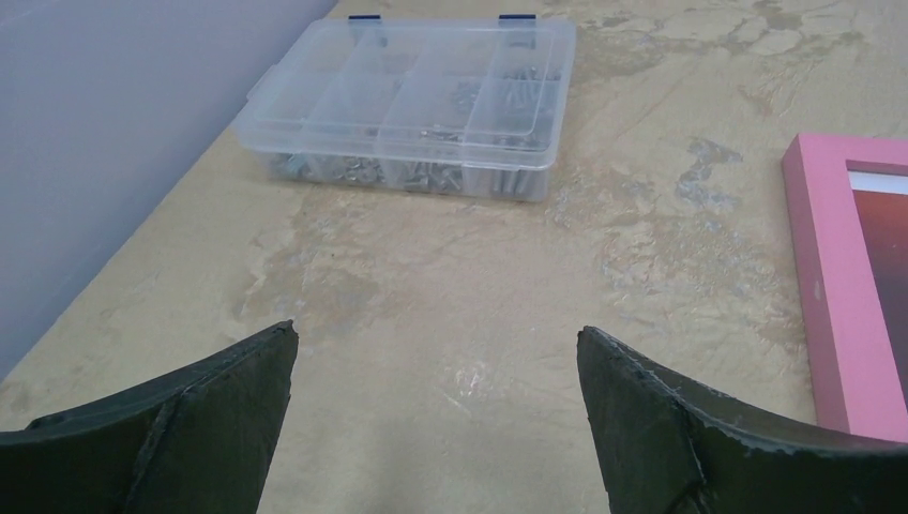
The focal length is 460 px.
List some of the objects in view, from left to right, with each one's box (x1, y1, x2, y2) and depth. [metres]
1. clear plastic organizer box: [232, 18, 576, 201], 0.270 m
2. metal screw: [502, 170, 519, 196], 0.258 m
3. pink picture frame: [782, 134, 908, 442], 0.175 m

